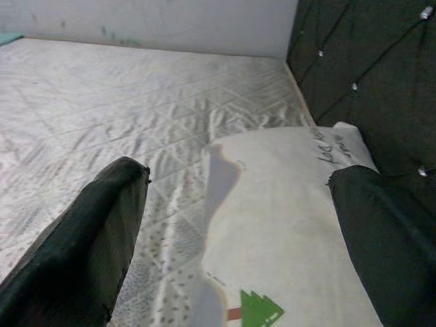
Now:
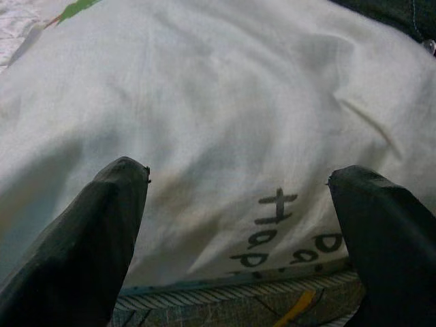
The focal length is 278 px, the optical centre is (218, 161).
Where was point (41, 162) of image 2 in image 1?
out of view
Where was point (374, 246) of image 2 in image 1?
on the gripper
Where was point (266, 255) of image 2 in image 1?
out of view
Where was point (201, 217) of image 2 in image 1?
out of view
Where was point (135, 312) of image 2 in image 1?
out of view
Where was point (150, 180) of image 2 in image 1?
out of view
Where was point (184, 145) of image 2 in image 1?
out of view
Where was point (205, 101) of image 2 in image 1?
out of view
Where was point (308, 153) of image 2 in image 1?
out of view
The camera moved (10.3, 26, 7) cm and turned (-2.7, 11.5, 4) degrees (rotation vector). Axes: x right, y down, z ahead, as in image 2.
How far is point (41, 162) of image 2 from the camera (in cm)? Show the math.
Match in image 1: out of view, so can't triangulate
Estimated depth ≈ 12.4 cm
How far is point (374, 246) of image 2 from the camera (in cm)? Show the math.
Match in image 1: it moves with the camera, so can't triangulate
Estimated depth ≈ 7.5 cm
